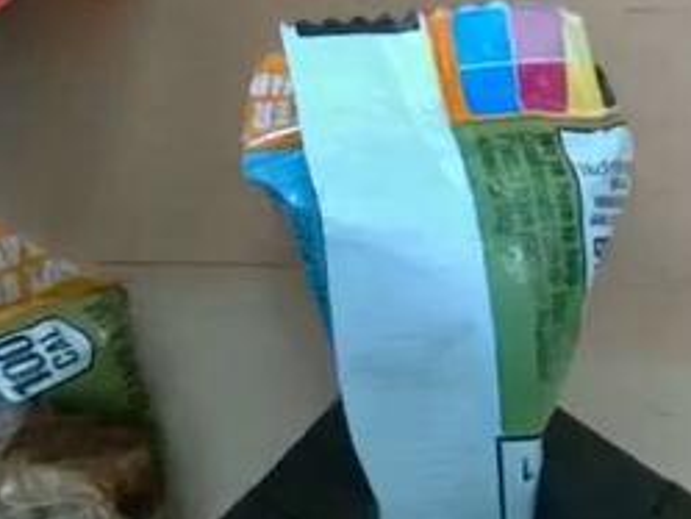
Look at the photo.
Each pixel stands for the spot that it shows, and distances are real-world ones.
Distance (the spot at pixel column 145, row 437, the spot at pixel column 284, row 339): 20mm
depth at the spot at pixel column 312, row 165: 74mm
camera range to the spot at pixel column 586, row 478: 77mm
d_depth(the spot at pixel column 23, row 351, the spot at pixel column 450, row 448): 22mm
